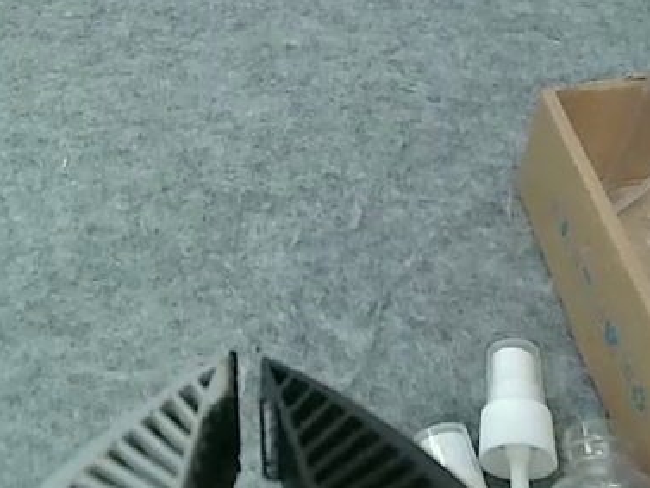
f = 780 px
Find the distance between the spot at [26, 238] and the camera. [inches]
Around 14.4 in.
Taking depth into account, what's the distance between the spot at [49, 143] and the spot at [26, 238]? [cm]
About 6.1 cm.
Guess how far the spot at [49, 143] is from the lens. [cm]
I'd estimate 40.2 cm.
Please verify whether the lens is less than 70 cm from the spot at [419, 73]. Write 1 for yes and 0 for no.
1
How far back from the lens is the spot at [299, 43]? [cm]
Its depth is about 45.2 cm.
